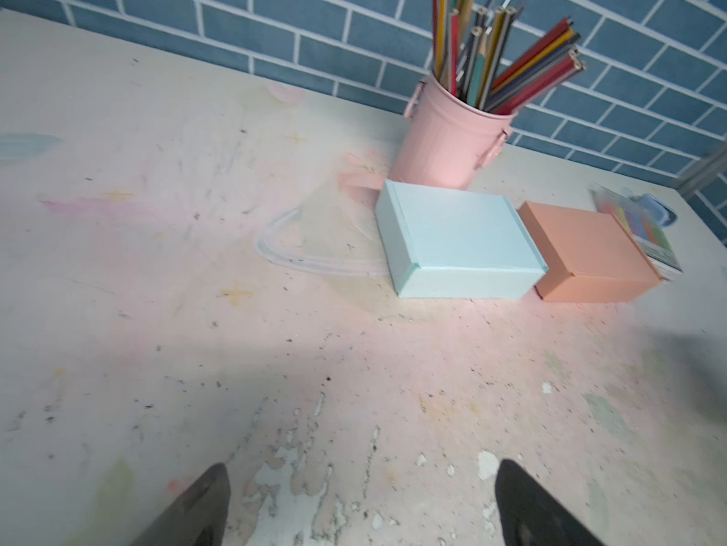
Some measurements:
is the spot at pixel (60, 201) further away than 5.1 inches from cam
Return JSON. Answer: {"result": true}
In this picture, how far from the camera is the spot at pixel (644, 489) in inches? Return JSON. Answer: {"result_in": 9.9}
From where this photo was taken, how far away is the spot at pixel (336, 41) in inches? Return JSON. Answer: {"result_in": 18.1}
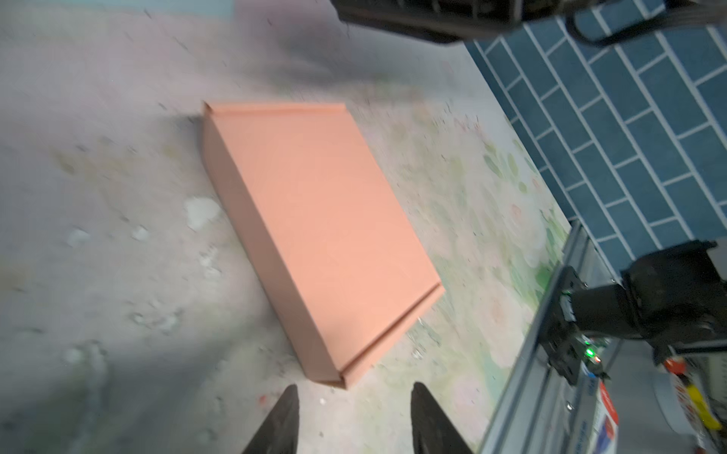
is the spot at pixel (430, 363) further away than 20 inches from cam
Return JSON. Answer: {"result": false}
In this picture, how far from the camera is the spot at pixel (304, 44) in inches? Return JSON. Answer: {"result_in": 10.4}
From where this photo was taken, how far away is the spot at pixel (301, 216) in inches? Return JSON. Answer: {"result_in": 5.6}
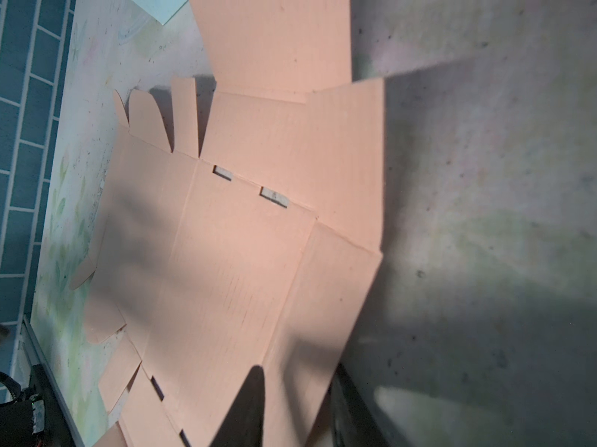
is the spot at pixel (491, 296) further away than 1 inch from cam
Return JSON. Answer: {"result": true}
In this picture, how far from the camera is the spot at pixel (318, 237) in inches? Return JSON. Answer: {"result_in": 4.0}
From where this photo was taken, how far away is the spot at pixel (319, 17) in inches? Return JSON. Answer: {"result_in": 3.6}
